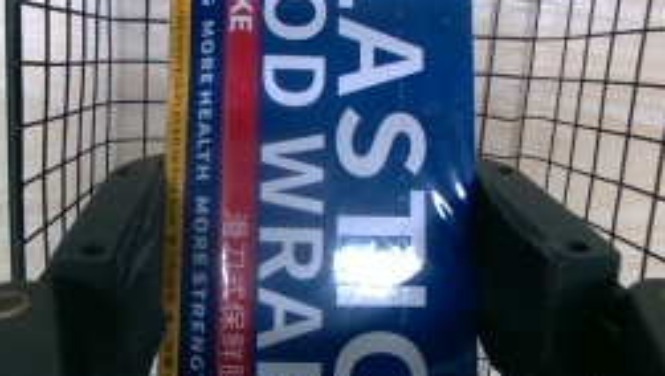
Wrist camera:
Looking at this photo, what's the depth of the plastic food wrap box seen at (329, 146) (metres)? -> It's 0.083 metres away.
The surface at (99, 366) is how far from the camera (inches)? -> The surface at (99, 366) sits about 2.6 inches away.
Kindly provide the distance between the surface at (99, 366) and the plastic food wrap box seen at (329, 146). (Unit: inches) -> Roughly 1.6 inches in a straight line.
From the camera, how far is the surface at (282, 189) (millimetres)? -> Roughly 81 millimetres from the viewpoint.
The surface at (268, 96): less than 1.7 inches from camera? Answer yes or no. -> No.
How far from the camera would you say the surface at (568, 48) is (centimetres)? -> The surface at (568, 48) sits about 20.5 centimetres away.
